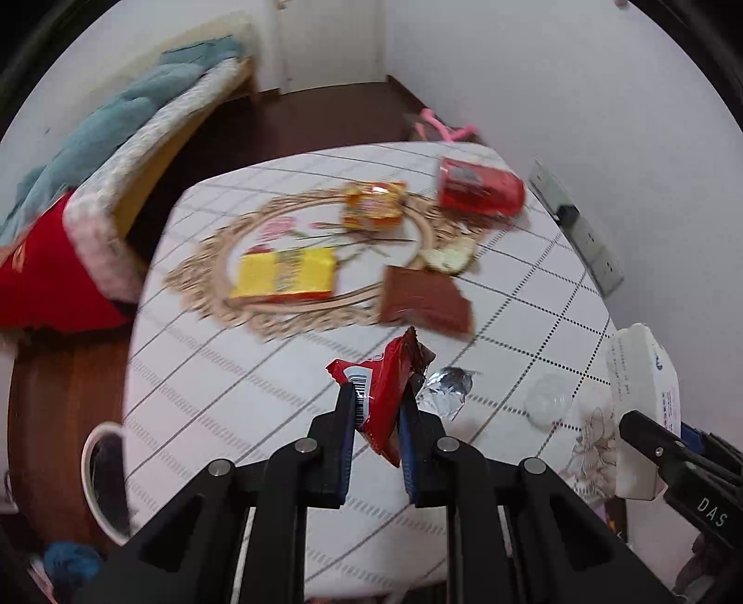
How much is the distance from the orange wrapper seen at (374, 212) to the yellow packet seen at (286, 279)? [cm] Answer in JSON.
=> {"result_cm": 11.9}
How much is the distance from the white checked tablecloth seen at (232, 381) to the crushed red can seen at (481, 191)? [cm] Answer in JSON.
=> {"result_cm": 32.7}
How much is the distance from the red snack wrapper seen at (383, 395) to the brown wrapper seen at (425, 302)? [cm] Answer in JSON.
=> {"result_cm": 15.7}
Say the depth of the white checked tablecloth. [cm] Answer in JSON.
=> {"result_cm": 23.0}
